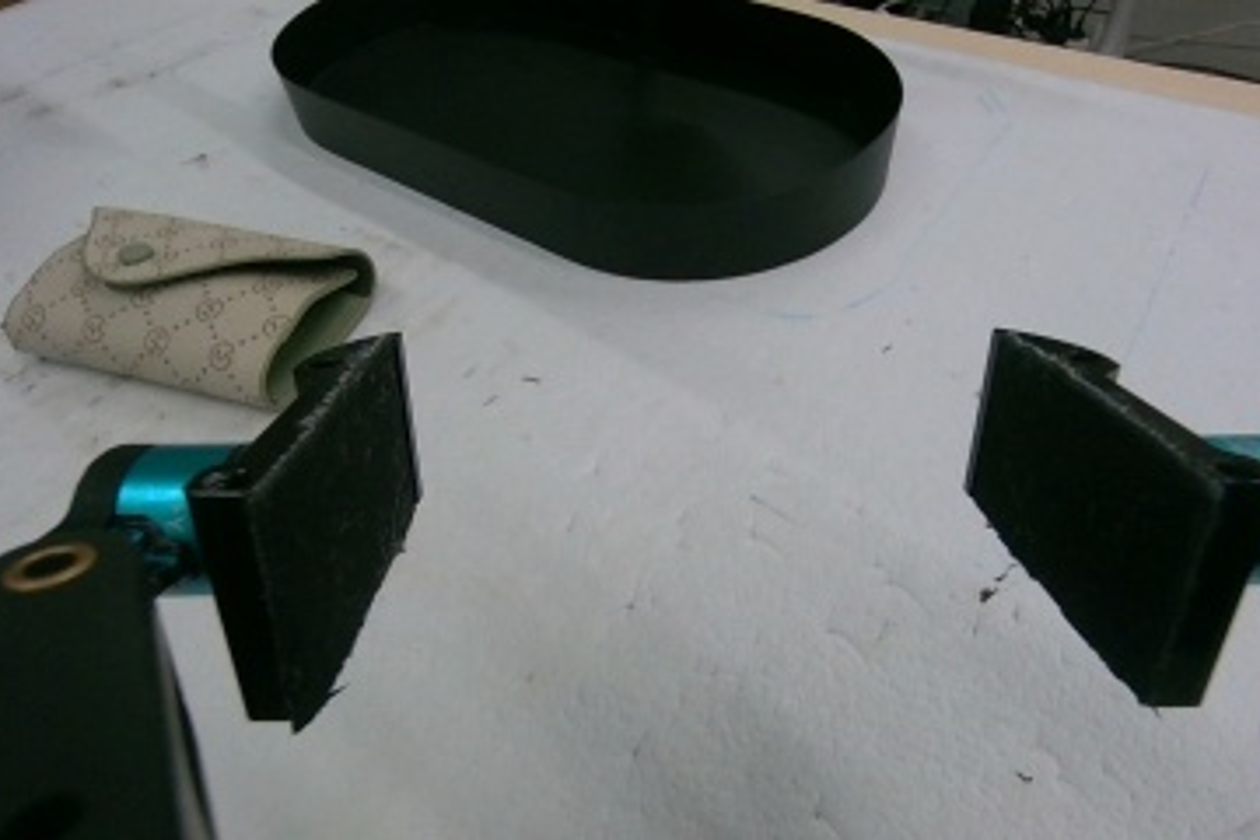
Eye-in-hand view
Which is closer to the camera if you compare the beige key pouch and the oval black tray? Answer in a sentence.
Comparing the beige key pouch and the oval black tray, the smaller distance from the camera belongs to the beige key pouch.
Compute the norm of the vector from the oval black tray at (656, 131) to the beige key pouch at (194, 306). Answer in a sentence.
The actual distance between the oval black tray at (656, 131) and the beige key pouch at (194, 306) is close to 7.5 in.
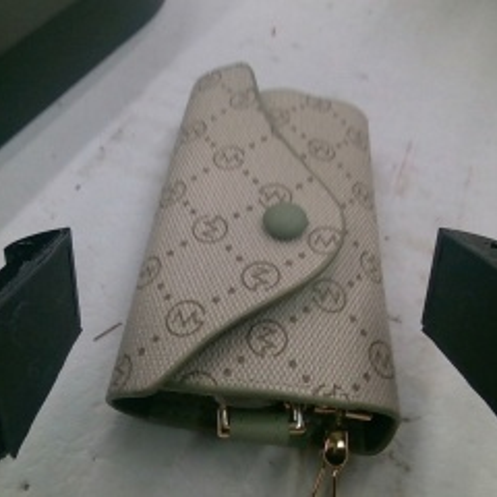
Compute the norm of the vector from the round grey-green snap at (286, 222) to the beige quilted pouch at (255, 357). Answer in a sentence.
The actual distance between the round grey-green snap at (286, 222) and the beige quilted pouch at (255, 357) is close to 1.3 in.
